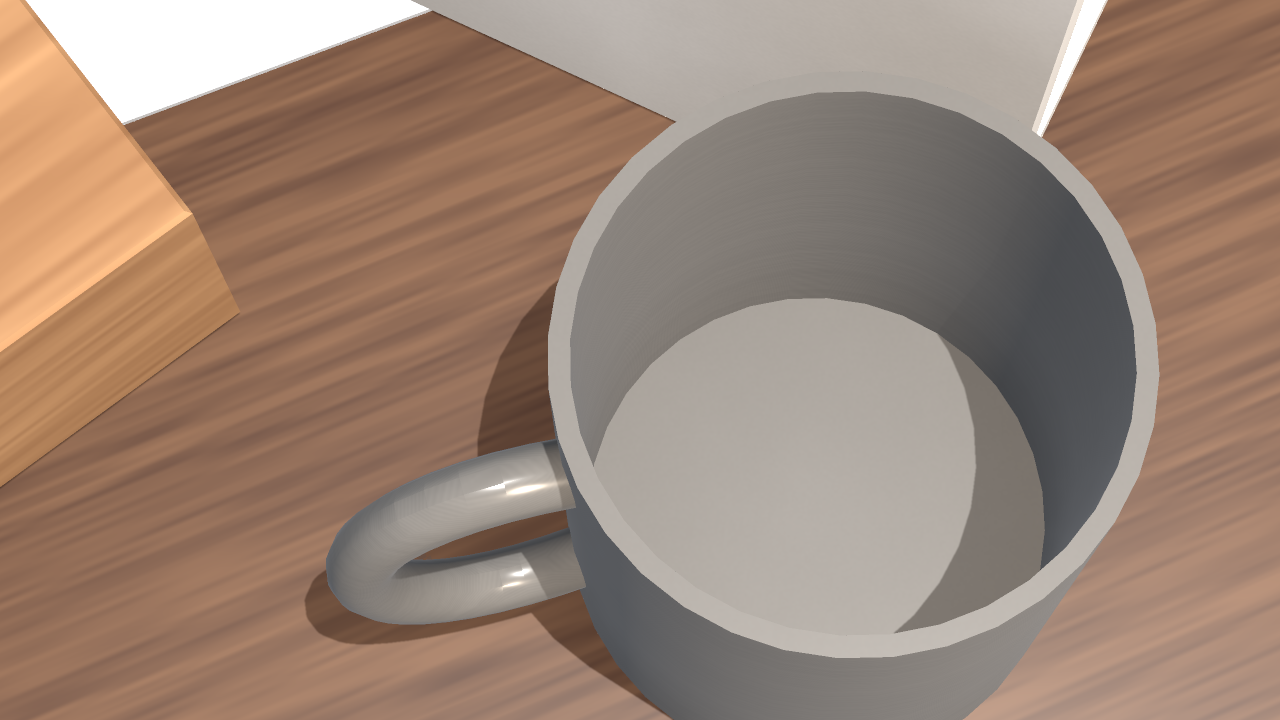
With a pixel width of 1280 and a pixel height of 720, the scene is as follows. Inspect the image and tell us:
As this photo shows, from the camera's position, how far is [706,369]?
0.480m

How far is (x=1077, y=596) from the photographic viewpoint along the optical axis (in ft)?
1.550

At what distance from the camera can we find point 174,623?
0.472 metres

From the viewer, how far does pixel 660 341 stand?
47.2cm

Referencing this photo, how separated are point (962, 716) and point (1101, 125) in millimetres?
108

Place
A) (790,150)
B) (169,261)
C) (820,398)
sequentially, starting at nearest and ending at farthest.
(790,150) → (169,261) → (820,398)

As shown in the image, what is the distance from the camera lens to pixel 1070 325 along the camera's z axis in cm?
41.9

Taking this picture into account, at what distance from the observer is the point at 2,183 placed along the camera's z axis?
1.433 feet

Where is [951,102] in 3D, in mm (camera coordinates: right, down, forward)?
(43, -35, 391)

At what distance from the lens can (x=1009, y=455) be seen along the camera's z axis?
18.71 inches

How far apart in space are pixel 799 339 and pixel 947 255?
44mm

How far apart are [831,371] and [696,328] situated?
0.024 meters

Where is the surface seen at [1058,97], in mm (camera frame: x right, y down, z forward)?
(71, -45, 486)

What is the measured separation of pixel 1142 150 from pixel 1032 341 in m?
0.066

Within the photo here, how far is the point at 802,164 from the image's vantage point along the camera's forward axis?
16.48 inches

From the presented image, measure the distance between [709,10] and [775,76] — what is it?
19 millimetres

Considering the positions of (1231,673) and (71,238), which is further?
(1231,673)

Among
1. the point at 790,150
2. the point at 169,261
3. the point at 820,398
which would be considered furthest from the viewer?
the point at 820,398

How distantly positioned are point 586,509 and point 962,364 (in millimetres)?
118

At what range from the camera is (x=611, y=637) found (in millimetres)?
451

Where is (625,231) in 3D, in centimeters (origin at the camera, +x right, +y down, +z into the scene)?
(-0.2, -1.8, 40.0)

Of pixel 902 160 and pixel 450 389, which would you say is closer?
pixel 902 160
